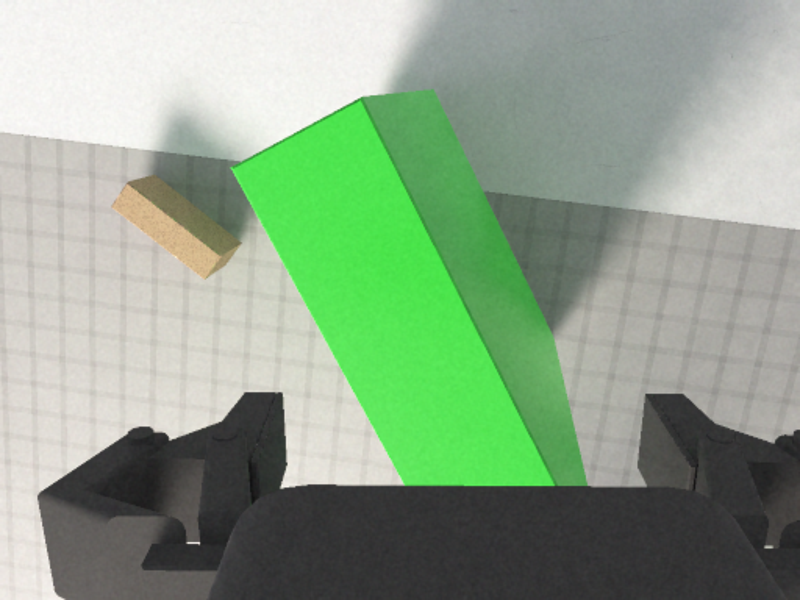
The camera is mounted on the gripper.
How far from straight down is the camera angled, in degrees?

17

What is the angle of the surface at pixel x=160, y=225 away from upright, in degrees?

90

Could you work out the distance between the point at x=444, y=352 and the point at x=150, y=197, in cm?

28.6

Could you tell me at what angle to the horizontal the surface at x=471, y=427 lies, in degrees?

0

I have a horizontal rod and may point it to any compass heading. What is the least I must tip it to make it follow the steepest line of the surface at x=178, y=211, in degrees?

89

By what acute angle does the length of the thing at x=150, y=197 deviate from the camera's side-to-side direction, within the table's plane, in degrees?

38

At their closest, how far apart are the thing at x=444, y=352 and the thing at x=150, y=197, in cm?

10.6

